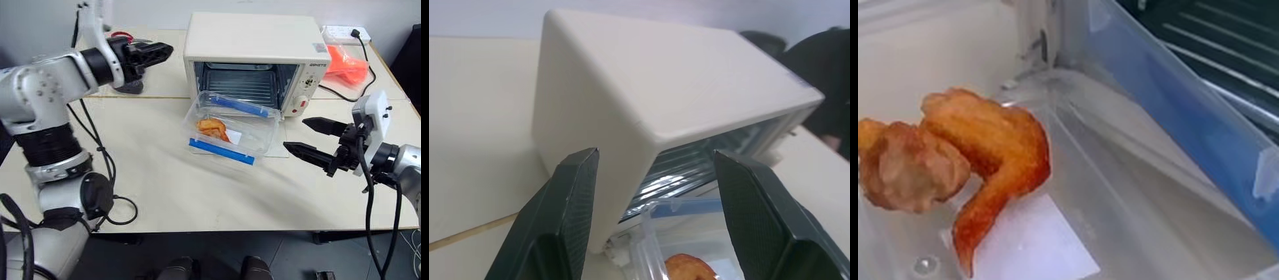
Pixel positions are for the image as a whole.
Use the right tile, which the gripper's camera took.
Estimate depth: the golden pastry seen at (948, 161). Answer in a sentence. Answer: Looking through the camera, the golden pastry seen at (948, 161) is about 11.4 in away.
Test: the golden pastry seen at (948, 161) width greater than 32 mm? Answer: Yep
